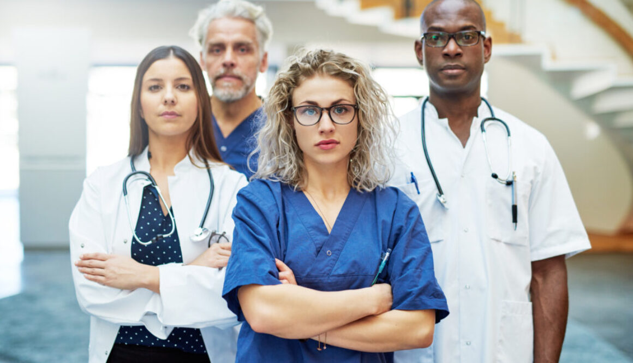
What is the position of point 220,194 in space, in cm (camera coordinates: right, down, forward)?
(-28, 4, 158)

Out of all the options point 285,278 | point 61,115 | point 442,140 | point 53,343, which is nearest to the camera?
point 285,278

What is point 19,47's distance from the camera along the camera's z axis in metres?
6.21

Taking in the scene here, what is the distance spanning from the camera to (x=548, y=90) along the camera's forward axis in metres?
6.47

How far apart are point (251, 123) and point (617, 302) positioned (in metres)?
3.94

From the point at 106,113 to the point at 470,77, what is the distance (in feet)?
26.6

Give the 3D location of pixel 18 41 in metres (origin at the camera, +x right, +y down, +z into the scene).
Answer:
(-3.36, -1.58, 6.21)

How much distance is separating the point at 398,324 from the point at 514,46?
16.6 ft

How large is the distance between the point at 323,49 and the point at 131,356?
37.5 inches

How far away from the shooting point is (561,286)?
154 cm

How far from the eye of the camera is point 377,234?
50.6 inches

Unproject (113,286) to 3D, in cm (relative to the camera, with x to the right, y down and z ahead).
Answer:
(-53, 27, 142)

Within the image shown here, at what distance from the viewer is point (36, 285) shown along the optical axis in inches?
192

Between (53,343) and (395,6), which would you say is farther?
(395,6)

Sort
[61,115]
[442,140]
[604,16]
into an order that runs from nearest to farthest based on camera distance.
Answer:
[442,140] → [604,16] → [61,115]

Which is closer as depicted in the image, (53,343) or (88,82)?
(53,343)

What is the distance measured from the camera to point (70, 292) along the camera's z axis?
15.3 feet

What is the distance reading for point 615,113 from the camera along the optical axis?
6.00 metres

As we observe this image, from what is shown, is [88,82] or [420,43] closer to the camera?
[420,43]

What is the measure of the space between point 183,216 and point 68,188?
214 inches

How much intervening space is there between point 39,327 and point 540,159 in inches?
140

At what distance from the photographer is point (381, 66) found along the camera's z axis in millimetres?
8320

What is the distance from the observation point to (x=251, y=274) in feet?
3.85
